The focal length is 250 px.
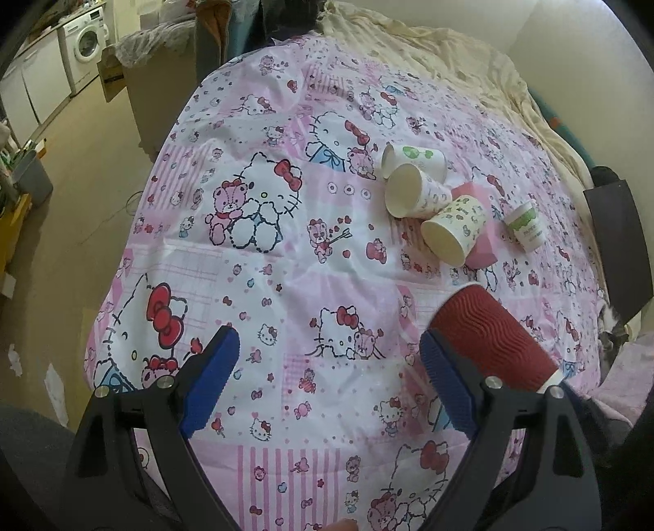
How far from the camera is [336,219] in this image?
0.289 meters

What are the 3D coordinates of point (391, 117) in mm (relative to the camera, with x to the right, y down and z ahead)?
(128, -292, 440)

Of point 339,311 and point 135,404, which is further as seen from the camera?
point 339,311

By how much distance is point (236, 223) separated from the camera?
0.239 metres

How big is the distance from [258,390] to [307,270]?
12.3 centimetres

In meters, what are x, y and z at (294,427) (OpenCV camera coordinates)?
(-0.027, 0.131, 0.167)

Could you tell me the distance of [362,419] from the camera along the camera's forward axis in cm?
18.7

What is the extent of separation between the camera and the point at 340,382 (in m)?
0.204

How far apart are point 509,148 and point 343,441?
0.823m

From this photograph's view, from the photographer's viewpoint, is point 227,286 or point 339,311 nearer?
point 227,286

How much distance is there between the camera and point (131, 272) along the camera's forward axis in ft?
0.671

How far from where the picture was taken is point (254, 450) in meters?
0.145

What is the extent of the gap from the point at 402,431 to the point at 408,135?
48.0cm

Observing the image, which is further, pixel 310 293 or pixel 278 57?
pixel 278 57

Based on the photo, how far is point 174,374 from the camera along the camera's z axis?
0.156 meters

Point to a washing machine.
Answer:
[88, 41]

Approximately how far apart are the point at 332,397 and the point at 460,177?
1.386 feet

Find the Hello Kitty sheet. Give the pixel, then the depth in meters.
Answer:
(286,253), 0.246 meters

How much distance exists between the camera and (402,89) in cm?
50.7
